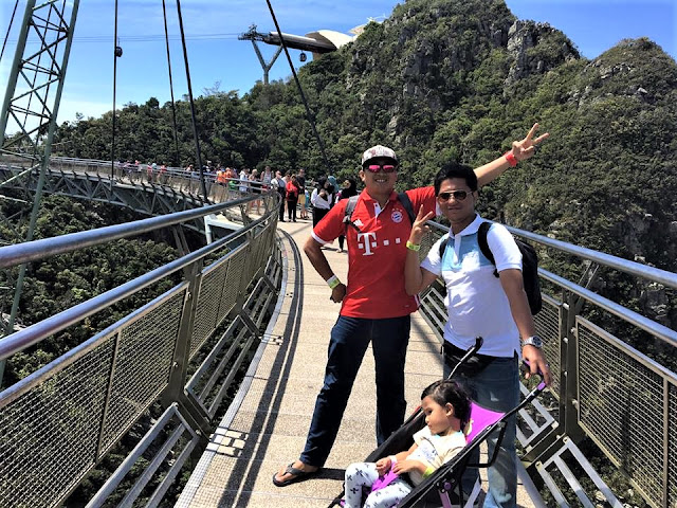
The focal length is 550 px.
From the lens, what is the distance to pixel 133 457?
2443 millimetres

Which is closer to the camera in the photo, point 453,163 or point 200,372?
point 453,163

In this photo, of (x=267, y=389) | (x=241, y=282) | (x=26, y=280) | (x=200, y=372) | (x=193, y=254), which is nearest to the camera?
(x=193, y=254)

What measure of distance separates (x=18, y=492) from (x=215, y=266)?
214 cm

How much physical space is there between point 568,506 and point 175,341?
7.20 feet

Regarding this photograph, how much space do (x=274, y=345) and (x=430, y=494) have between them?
3603 millimetres

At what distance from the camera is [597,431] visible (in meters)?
2.71

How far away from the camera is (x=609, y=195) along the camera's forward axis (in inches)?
1852

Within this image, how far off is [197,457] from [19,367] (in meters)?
19.7

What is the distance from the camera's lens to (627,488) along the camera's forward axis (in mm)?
2930

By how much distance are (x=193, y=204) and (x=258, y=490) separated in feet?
89.8

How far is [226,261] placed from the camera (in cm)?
421

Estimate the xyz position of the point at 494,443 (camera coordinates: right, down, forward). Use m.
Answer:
(0.63, 0.76, 2.21)

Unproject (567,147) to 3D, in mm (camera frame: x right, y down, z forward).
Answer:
(22068, -10244, 53094)

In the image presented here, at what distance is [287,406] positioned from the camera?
164 inches

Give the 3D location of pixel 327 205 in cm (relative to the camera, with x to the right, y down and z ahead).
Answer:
(-23, -100, 1143)

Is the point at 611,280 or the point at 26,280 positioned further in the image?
the point at 611,280

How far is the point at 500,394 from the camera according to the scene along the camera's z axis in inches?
89.0

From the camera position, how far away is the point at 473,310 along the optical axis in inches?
90.1

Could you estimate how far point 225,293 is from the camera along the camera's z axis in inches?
175

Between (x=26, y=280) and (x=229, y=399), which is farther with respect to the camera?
(x=26, y=280)

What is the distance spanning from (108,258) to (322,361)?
35.0m

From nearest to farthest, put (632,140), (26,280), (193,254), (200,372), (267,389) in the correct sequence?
(193,254), (200,372), (267,389), (26,280), (632,140)
